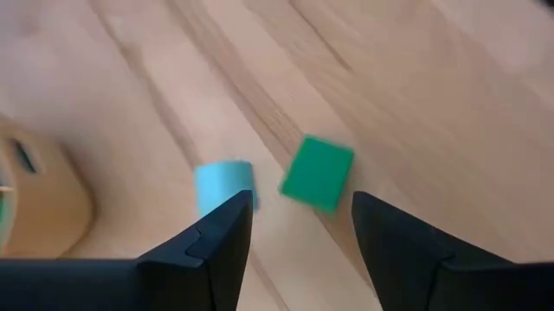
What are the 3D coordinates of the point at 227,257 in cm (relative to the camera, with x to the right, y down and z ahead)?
(-1.3, 2.4, 6.7)

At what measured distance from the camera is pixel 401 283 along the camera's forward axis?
0.236ft

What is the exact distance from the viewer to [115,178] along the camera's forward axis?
0.188 m

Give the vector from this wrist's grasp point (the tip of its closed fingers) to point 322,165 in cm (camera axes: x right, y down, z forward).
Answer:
(1.4, -1.5, 4.6)

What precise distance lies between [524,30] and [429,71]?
5.8 centimetres

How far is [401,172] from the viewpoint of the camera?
0.519ft

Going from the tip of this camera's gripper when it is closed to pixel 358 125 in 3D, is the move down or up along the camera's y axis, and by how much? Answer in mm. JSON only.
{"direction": "up", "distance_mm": 39}

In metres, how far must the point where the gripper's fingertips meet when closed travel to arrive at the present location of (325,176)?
0.048

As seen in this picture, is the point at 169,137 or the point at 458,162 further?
the point at 169,137

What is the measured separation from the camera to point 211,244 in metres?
0.065

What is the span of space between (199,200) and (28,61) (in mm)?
192

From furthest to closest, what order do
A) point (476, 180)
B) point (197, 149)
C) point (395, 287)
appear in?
point (197, 149)
point (476, 180)
point (395, 287)

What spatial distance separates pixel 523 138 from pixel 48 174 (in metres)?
0.264

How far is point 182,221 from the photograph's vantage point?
0.173 m

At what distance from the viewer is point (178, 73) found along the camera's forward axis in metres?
0.197

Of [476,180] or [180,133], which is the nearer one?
[476,180]

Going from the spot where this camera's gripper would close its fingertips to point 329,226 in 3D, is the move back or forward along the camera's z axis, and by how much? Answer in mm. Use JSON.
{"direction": "forward", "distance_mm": 49}

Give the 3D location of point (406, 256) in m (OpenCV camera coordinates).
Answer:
(0.031, 0.024, 0.069)

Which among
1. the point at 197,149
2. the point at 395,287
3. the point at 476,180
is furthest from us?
the point at 197,149

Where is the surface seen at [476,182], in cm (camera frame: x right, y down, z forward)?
(10.7, 1.3, 15.1)

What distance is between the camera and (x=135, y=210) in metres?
0.180

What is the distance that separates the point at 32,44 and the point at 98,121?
0.328 feet

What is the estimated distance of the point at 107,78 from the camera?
0.206 m

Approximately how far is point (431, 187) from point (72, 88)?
0.841 feet

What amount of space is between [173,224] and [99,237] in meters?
0.053

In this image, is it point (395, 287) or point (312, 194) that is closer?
point (395, 287)

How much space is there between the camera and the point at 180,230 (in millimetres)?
173
